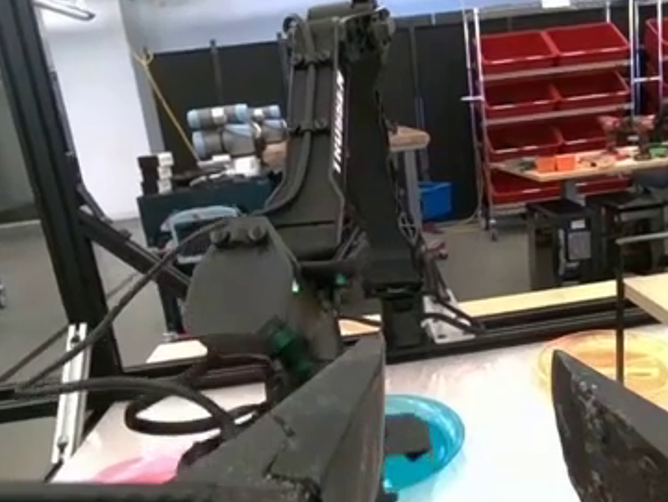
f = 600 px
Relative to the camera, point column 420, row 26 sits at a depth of 437.2 centimeters.
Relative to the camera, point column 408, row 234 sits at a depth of 67.6 centimeters.
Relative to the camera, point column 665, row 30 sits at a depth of 411.7 centimeters.
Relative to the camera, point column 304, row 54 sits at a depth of 48.8 centimeters.
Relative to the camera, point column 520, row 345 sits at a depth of 69.2 centimeters.
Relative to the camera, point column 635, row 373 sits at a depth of 57.6 centimeters.
